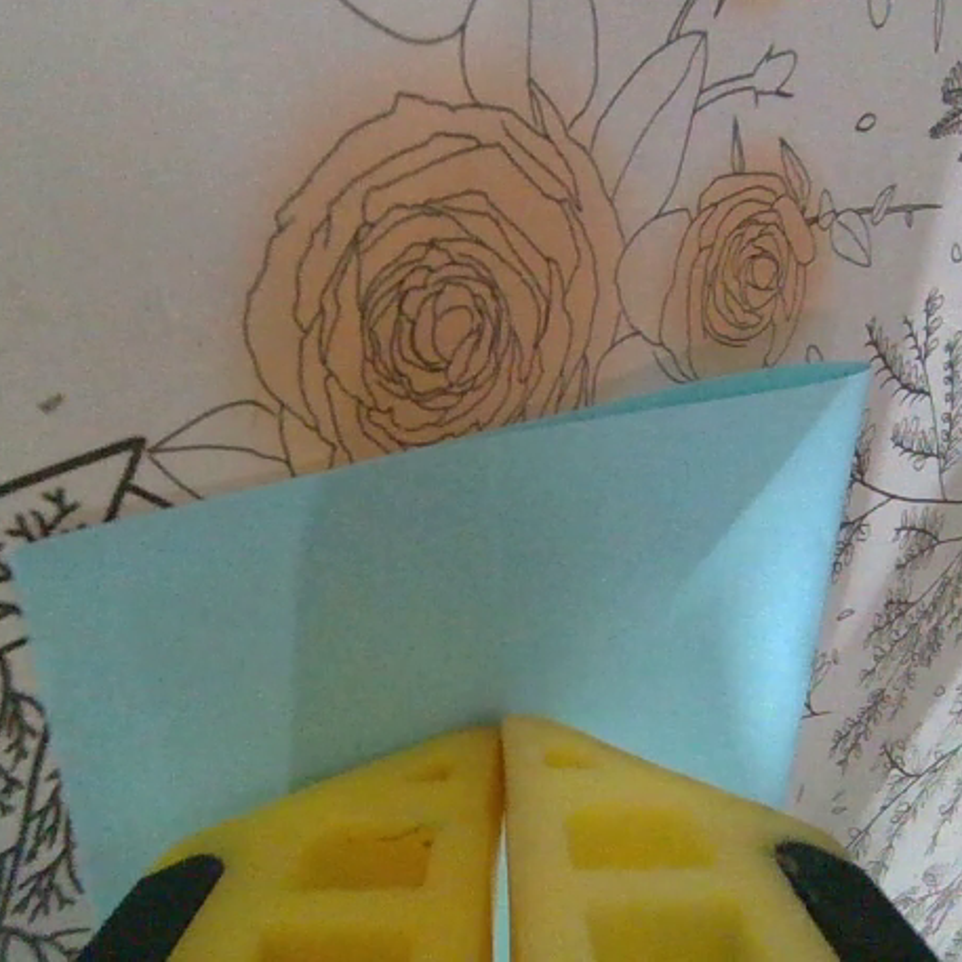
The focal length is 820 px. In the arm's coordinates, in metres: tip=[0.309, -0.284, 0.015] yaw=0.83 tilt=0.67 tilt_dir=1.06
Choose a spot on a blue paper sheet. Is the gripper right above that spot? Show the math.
Blue paper sheet: at (611, 571)
Where the gripper would land: (495, 757)
Offset right in the image ≈ 0.014 m
Offset up in the image ≈ 0.020 m
Image right, in the arm's axes = (cos(yaw), sin(yaw)) = (cos(0.83), sin(0.83)) = (0.675, 0.738)
Image up, in the arm's axes = (-sin(yaw), cos(yaw)) = (-0.738, 0.675)
Move = offset right · image right + offset up · image up = 0.014 · (0.675, 0.738) + 0.020 · (-0.738, 0.675) = (-0.005, 0.024) m
Target = tip + move = (0.309, -0.284) + (-0.005, 0.024) = (0.304, -0.260) m
Distance to move = √((-0.005)² + 0.024²) = 0.025 m
Lined up (within 0.02 m)? 0.025 ≥ 0.02, so no
